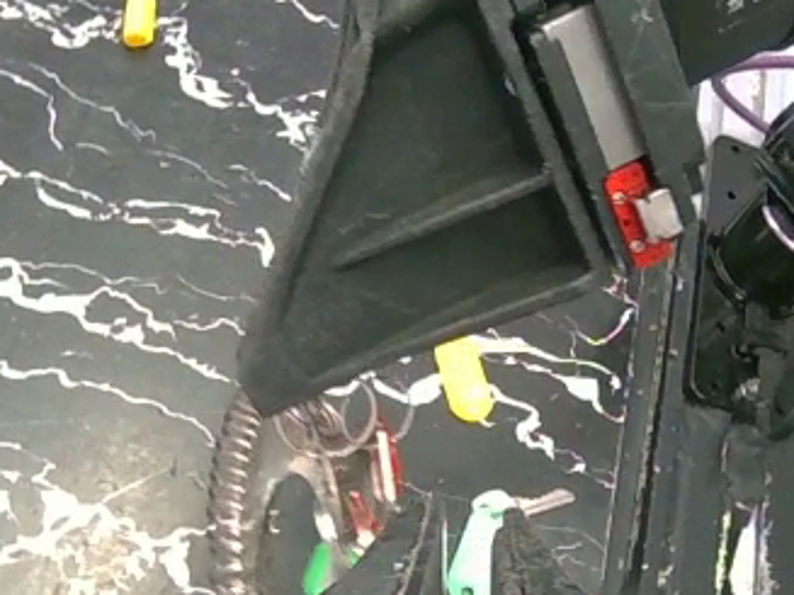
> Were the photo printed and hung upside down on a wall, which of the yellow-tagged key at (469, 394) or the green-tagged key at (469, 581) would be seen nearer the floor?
the yellow-tagged key
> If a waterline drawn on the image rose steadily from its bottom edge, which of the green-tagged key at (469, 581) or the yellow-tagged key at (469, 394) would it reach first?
the green-tagged key
